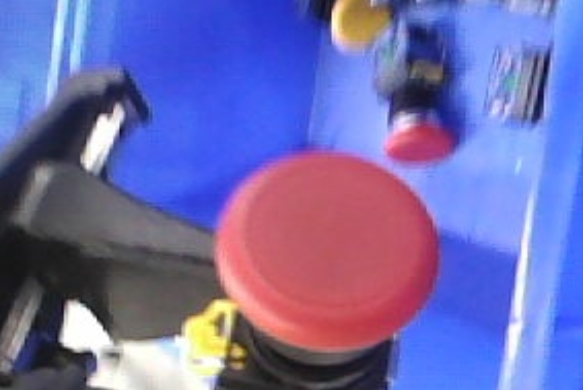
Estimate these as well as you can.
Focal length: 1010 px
Is the round red cap at (328, 254)'s width under 2.6 cm? Return a boolean. -> False
what depth is the round red cap at (328, 254) at
Roughly is fine. -> Maybe 16 cm.
